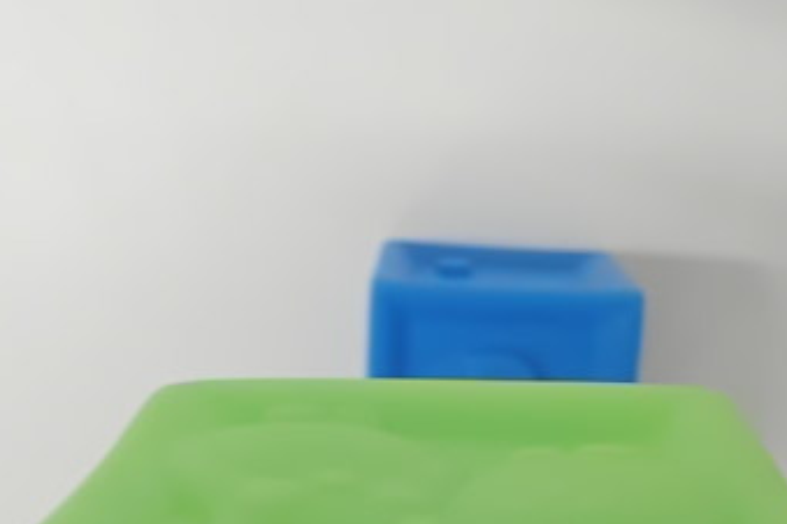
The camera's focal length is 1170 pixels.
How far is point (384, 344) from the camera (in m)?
0.231
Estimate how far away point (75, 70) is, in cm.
26.4
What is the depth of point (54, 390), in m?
0.285
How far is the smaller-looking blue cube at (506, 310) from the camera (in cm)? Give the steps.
Actual size ≈ 5.3 cm
Opposite edges: (371, 308), (642, 314)
Size in pixels = √((642 − 371)² + (314 − 308)²) = 271 px
Distance from the camera = focal length × actual size / size in pixels = 1170 × 5.3 / 271 = 22.9 cm
